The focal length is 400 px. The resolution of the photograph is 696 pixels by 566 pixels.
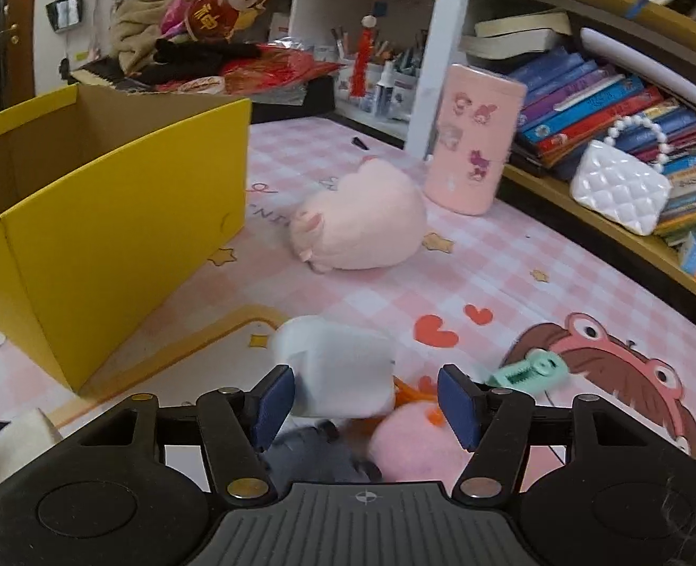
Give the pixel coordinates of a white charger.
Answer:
[340, 365]

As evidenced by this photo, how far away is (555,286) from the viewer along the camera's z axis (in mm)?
355

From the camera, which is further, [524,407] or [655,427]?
[655,427]

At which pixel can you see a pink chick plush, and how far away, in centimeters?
(414, 440), 15.8 centimeters

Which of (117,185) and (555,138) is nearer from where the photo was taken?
(117,185)

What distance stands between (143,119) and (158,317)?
0.197 meters

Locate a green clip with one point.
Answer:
[529,371]

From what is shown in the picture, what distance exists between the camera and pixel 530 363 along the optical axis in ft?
0.810

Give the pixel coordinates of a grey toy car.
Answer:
(314, 456)

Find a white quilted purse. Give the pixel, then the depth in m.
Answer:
(622, 185), 0.390 m

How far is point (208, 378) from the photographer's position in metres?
0.220

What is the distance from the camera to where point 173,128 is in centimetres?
21.0

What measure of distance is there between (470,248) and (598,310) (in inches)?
5.77

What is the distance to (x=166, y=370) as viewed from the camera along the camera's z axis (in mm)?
218

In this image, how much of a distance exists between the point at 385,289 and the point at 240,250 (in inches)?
4.89

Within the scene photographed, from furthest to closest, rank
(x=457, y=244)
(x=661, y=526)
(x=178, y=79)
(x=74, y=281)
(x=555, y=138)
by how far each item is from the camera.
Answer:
(x=178, y=79)
(x=555, y=138)
(x=457, y=244)
(x=74, y=281)
(x=661, y=526)

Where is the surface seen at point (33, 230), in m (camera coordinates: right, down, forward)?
(-0.141, -0.023, 0.134)

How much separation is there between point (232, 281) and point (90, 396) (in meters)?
0.137

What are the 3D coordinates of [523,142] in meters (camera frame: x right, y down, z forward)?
(0.254, -0.205, 0.514)

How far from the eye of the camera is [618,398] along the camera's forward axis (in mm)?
247

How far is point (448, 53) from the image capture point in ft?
1.535

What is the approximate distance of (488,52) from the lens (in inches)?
18.29
